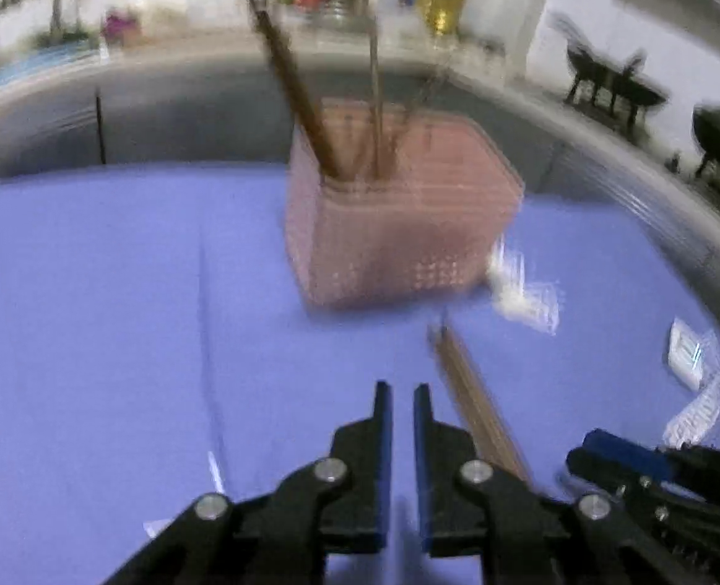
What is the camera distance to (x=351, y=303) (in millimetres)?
285

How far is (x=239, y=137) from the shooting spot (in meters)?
0.64

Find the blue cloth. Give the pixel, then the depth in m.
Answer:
(85, 319), 0.230 m

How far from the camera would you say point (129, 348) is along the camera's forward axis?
0.22m

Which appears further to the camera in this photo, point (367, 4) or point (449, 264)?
point (367, 4)

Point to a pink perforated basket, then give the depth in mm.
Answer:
(400, 226), 243 mm

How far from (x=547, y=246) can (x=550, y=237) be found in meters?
0.03

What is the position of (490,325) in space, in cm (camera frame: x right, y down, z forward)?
(11.0, 2.8, 31.0)

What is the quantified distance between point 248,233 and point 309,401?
0.567 feet

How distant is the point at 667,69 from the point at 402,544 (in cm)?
132.8

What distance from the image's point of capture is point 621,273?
0.44m

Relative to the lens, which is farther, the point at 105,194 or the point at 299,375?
the point at 105,194

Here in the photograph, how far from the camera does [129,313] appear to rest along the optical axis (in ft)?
0.80

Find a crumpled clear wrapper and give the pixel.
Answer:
[524,288]

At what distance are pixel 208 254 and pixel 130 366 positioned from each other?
12.0 cm

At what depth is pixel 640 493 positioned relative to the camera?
12.4 cm

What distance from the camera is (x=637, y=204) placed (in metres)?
0.57

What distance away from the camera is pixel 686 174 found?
583 millimetres

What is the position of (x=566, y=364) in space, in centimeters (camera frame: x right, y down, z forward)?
(17.9, 6.2, 29.5)
